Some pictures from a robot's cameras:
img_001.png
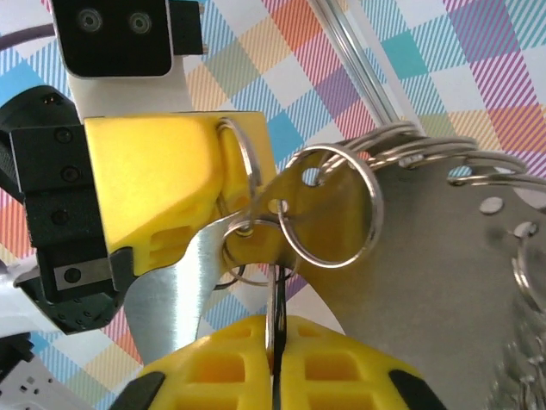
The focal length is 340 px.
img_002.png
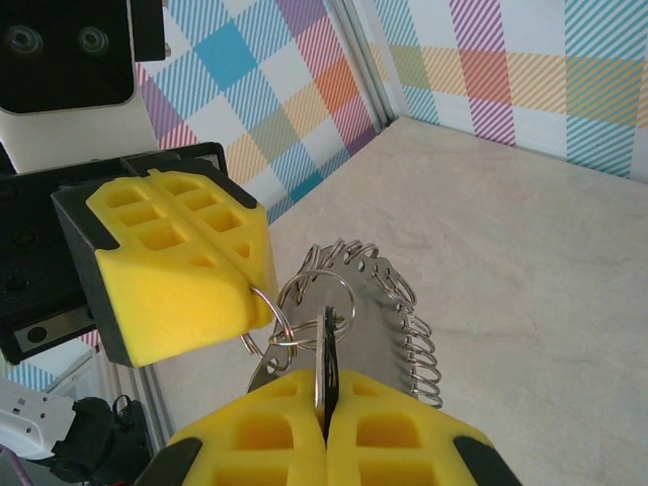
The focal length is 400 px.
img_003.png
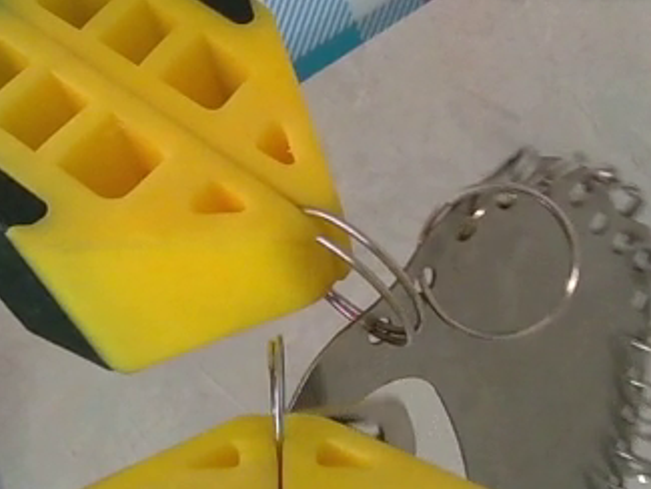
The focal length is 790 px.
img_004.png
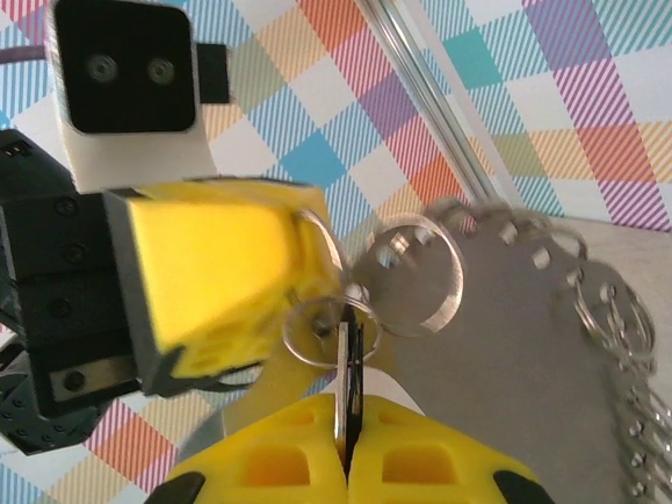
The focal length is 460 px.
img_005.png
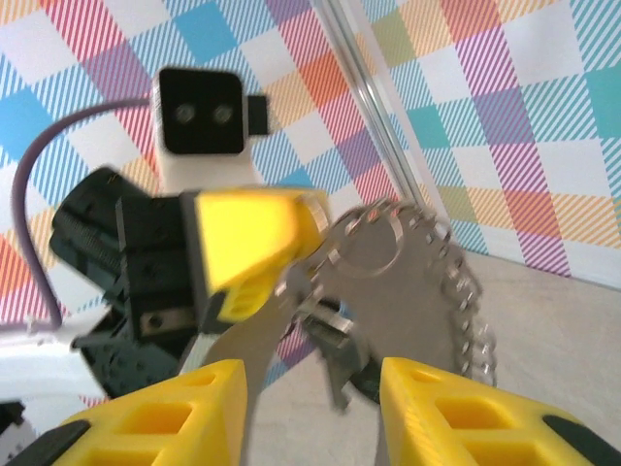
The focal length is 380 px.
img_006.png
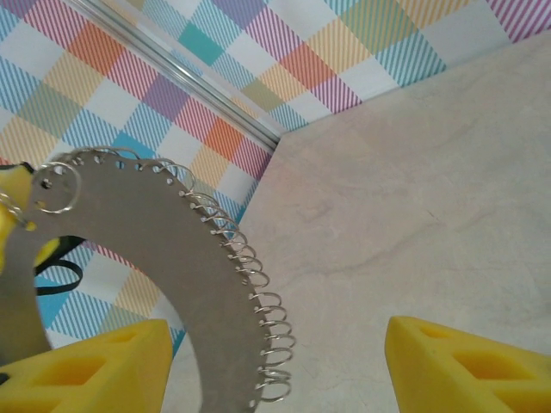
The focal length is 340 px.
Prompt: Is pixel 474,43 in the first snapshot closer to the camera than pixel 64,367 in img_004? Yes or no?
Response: no

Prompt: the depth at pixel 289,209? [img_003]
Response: 10.0 centimetres

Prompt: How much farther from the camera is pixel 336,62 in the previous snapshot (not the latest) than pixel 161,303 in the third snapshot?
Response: 69.4 centimetres

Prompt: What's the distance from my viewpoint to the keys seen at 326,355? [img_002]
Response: 8.0 centimetres

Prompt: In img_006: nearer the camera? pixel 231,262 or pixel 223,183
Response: pixel 231,262

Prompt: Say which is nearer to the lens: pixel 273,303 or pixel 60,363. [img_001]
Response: pixel 273,303

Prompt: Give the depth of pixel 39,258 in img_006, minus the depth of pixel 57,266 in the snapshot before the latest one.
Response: -50.7 centimetres

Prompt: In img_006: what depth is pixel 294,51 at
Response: 62.7 centimetres

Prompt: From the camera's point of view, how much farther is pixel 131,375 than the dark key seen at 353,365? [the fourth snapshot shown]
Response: 7.1 centimetres

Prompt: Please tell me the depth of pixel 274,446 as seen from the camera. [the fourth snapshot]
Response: 7.2 centimetres

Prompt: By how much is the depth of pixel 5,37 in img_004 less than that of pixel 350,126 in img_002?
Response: 31.9 centimetres

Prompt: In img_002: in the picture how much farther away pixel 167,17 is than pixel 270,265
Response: 52.2 centimetres

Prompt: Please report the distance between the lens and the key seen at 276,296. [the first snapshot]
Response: 8.0 centimetres

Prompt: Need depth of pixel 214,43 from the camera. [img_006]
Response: 70.1 centimetres

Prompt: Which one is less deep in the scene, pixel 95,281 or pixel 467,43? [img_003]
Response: pixel 95,281

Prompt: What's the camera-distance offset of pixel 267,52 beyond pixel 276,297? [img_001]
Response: 63.6 centimetres

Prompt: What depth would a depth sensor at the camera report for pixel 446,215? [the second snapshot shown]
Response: 63.3 centimetres

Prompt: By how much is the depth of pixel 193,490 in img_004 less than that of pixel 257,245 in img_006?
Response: 64.2 centimetres

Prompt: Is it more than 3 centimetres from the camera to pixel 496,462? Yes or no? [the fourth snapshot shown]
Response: yes

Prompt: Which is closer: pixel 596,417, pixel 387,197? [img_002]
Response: pixel 596,417

